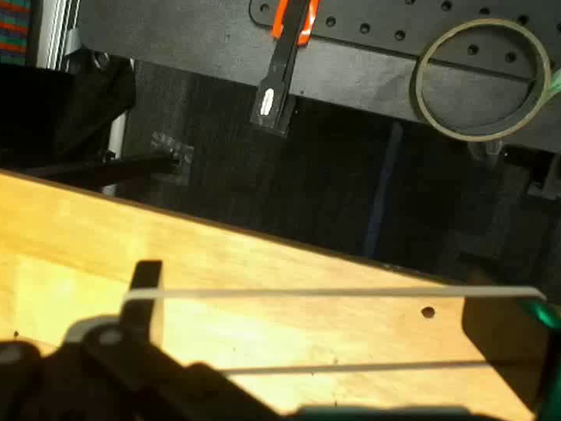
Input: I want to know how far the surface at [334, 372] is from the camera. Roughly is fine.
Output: 45 cm
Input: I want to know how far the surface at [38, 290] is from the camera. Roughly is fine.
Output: 48 cm
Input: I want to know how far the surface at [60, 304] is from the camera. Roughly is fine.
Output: 48 cm
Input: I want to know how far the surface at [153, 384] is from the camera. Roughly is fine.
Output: 9 cm
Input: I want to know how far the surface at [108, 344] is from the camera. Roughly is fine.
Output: 11 cm
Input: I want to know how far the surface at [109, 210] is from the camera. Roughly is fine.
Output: 45 cm
